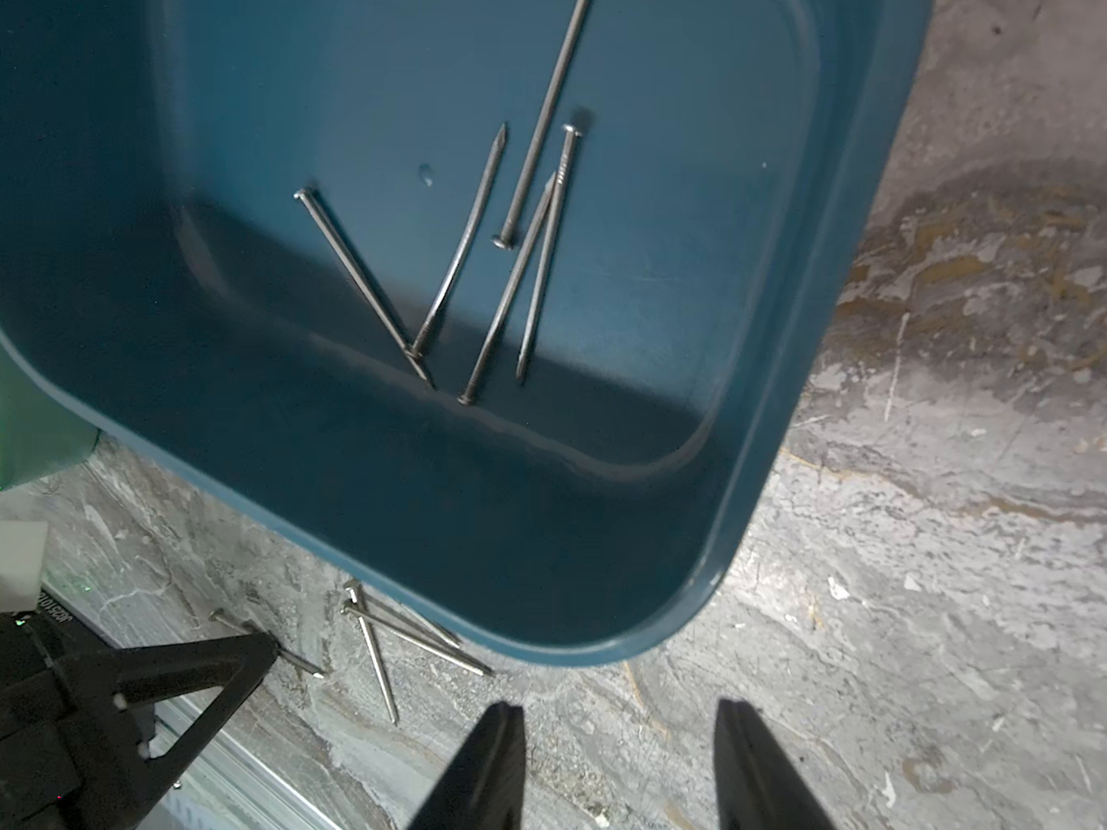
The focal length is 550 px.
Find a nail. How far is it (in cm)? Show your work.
Location: (495, 153)
Edge pixels: (417, 356), (507, 130)
Size in the image = √((507 - 417)² + (356 - 130)²) = 243 px
True size ≈ 7.8 cm
Distance from the camera = focal length · true size / size in the image = 550 · 7.8 / 243 = 17.7 cm
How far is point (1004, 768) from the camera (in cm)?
16.8
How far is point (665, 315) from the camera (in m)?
0.162
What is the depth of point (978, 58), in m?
0.125
